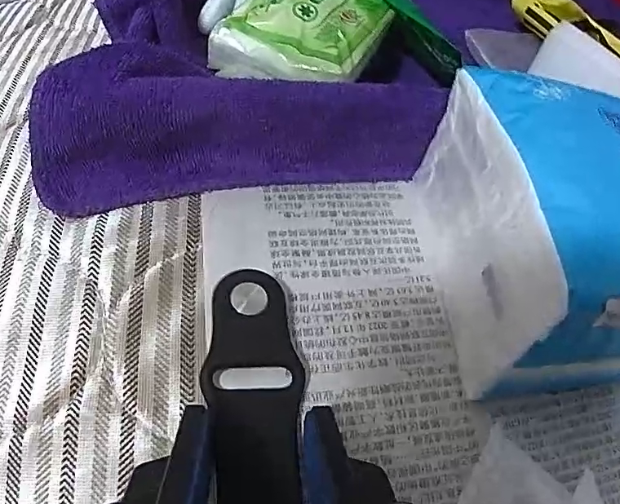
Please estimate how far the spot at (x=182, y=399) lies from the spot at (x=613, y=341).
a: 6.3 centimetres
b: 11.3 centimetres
b
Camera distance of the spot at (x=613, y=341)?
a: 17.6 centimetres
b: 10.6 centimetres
b
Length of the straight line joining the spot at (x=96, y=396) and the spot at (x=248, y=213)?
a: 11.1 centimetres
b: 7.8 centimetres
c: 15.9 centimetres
b
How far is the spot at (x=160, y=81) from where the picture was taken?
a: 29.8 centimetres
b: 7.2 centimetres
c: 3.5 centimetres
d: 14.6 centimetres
d
